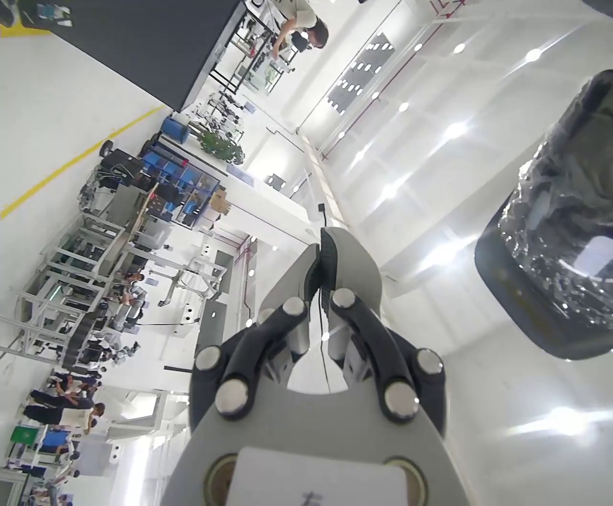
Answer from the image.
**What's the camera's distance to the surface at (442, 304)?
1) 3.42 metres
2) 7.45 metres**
1

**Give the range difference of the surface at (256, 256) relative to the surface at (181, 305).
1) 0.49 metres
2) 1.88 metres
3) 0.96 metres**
2

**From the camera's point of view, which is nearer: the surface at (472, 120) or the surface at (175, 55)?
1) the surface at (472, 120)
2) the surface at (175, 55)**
2

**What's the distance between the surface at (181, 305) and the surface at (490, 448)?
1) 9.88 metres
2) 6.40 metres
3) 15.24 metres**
2

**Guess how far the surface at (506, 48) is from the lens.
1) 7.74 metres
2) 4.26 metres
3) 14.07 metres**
2

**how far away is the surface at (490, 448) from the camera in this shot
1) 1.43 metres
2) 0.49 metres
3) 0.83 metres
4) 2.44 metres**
4

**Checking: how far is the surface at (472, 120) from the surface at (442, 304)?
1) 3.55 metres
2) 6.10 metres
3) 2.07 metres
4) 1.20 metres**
1

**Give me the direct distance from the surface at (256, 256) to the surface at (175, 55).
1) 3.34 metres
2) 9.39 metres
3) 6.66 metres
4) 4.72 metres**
3

